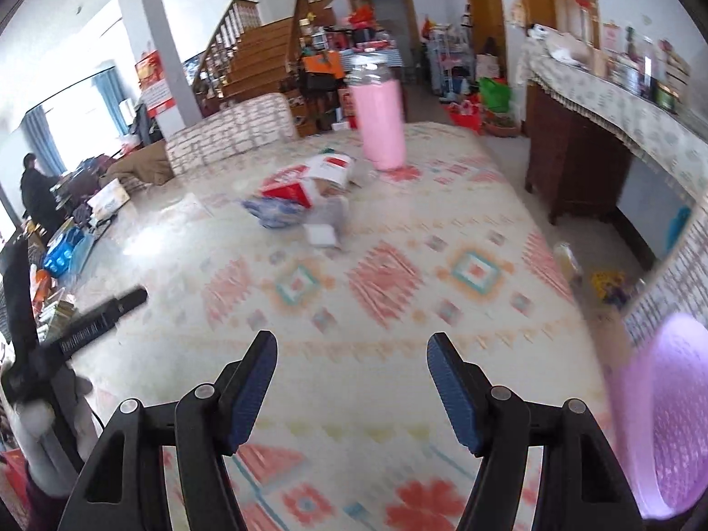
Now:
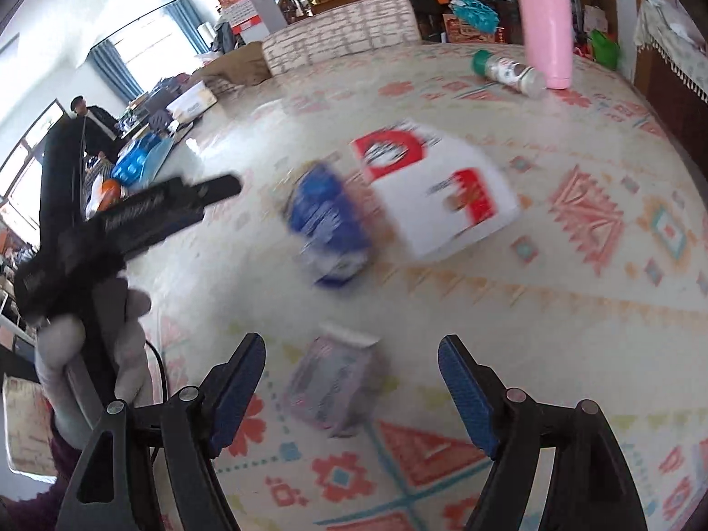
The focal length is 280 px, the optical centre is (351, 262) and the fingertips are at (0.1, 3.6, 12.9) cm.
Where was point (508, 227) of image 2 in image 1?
[313, 305]
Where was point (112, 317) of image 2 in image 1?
[67, 398]
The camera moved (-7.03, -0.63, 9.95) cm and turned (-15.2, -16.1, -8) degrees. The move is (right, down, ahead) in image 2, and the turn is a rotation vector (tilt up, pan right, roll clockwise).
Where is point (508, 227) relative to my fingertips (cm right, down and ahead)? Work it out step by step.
In image 1: (313, 305)
Lens distortion: too large to triangulate
Estimated depth ≈ 17.4 cm
Right of the camera ≈ 11.1 cm
Down from the camera ≈ -2.5 cm
From the fingertips = (right, down, depth) - fingertips = (11.1, -2.5, 17.4) - (0.1, 3.6, 12.9) = (11.0, -6.1, 4.5) cm
Between the fingers? no
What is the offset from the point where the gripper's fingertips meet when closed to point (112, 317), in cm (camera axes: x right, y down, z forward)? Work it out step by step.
In image 1: (67, 398)
Lens distortion: too large to triangulate
Estimated depth ≈ 12.4 cm
Right of the camera ≈ -14.8 cm
Down from the camera ≈ 3.4 cm
From the fingertips = (right, down, depth) - fingertips = (-14.8, 3.4, 12.4) - (0.1, 3.6, 12.9) = (-14.9, -0.2, -0.5) cm
Between the fingers? no
